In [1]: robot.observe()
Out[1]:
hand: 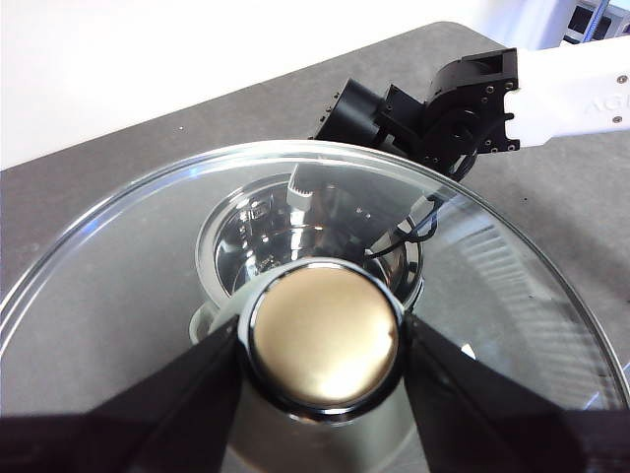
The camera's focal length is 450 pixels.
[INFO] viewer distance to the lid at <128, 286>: 57.0 centimeters.
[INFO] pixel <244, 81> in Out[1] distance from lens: 90.6 centimeters.
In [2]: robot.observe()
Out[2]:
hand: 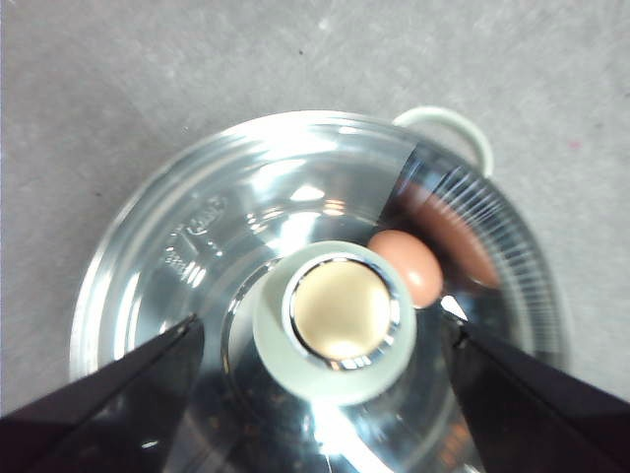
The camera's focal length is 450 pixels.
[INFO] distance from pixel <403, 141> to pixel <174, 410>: 19.5 centimeters.
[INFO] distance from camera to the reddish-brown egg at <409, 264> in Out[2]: 29.0 centimeters.
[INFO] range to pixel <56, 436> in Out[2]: 7.0 centimeters.
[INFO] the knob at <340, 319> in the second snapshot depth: 17.3 centimeters.
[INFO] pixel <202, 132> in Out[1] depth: 81.0 centimeters.
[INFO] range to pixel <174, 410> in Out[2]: 11.0 centimeters.
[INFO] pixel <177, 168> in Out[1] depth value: 21.8 centimeters.
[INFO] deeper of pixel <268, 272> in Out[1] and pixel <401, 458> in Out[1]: Pixel <401, 458> in Out[1].
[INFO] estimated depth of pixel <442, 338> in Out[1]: 11.0 centimeters.
